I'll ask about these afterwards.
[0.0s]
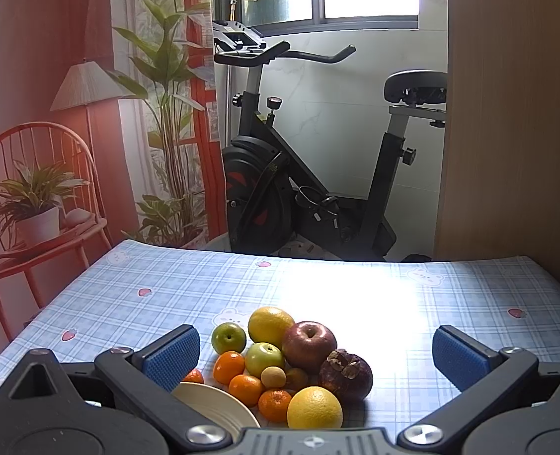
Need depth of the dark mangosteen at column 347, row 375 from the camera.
353 mm

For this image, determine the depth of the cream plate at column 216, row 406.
369 mm

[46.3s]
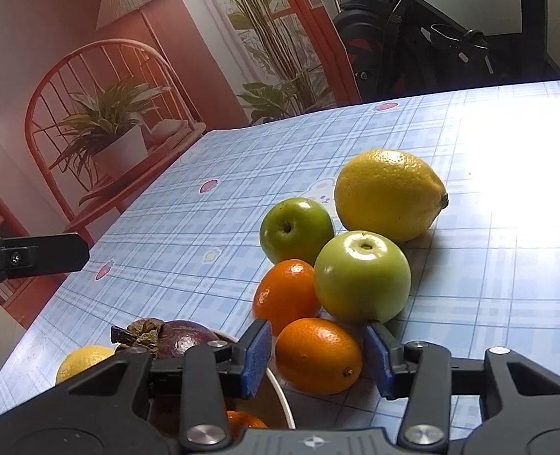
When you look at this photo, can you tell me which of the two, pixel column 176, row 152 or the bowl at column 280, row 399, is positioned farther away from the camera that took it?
pixel column 176, row 152

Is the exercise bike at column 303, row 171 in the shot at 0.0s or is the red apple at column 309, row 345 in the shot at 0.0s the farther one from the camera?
the exercise bike

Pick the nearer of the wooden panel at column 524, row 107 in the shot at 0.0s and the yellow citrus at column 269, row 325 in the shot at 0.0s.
the yellow citrus

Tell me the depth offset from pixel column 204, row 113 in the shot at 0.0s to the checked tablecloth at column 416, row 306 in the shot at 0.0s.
-743 mm

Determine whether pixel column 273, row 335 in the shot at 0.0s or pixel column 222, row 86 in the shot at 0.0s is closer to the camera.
pixel column 273, row 335 in the shot at 0.0s

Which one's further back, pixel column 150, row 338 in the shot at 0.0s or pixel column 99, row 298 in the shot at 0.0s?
pixel column 99, row 298 in the shot at 0.0s

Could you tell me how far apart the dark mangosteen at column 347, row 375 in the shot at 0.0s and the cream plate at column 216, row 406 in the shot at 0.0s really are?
147 mm

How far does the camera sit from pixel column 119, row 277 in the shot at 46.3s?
363 mm

